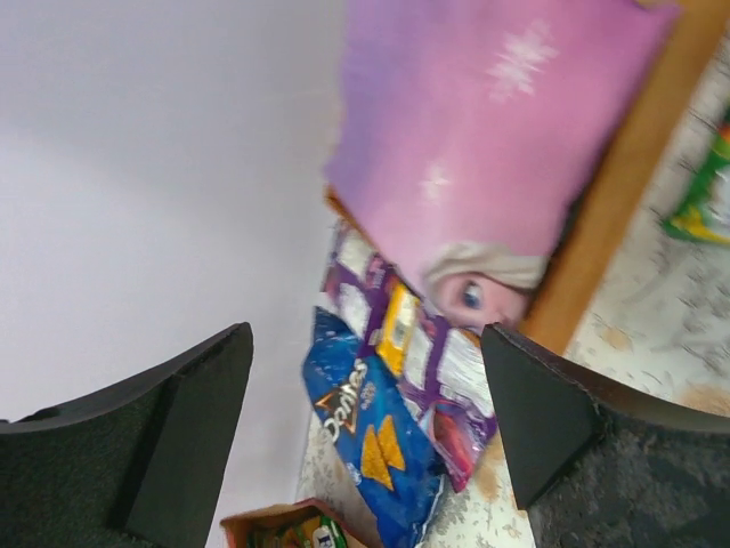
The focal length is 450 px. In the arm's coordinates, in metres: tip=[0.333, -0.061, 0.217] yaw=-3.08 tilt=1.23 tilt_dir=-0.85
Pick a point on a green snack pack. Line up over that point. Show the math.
Green snack pack: pixel (700, 219)
Where the gripper would land: (687, 305)
Offset right in the picture ≈ 0.009 m
Offset up in the picture ≈ 0.048 m
Picture right, in the arm's axes = (cos(yaw), sin(yaw)) = (cos(-3.08), sin(-3.08)) = (-0.998, -0.062)
Picture up, in the arm's axes = (-sin(yaw), cos(yaw)) = (0.062, -0.998)
Move = offset right × picture right + offset up × picture up = 0.009 × (-0.998, -0.062) + 0.048 × (0.062, -0.998) = (-0.006, -0.048) m
Target = tip + move = (0.333, -0.061) + (-0.006, -0.048) = (0.327, -0.109) m
Distance to move = √((-0.006)² + (-0.048)²) = 0.048 m
Lined up already (within 0.02 m)? 0.048 ≥ 0.02, so no
